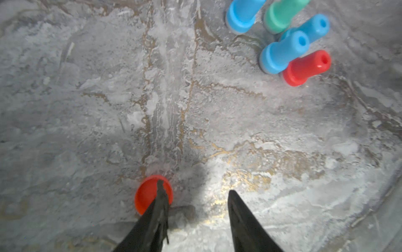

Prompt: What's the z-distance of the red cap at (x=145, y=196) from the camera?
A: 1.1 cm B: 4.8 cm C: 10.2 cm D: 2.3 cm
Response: C

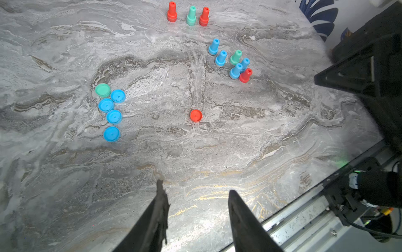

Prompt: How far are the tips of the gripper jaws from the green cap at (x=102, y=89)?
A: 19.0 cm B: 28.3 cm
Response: B

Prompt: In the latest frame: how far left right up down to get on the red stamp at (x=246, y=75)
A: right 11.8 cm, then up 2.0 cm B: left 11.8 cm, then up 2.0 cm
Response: A

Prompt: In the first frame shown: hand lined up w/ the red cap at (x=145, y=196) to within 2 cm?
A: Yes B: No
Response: B

